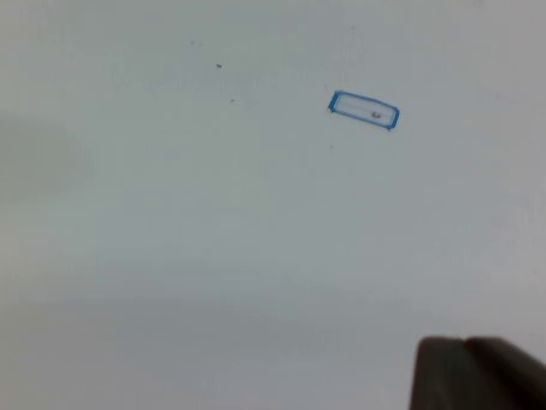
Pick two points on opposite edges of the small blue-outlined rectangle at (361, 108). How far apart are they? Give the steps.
Physical size ~ 3.6 cm
Edge pixels: (331, 98), (398, 120)
Size in the image = sqrt((398 - 331)**2 + (120 - 98)**2) = 71 px
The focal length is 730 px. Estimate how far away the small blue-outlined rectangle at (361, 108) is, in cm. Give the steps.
Distance from the camera = focal length * physical size / size in the image = 730 * 3.6 / 71 = 37.0 cm
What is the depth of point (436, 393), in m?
0.100
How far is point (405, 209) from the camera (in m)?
0.337
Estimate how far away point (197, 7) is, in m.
0.446
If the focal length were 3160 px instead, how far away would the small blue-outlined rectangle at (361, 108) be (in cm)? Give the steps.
Distance from the camera = focal length * physical size / size in the image = 3160 * 3.6 / 71 = 160.2 cm
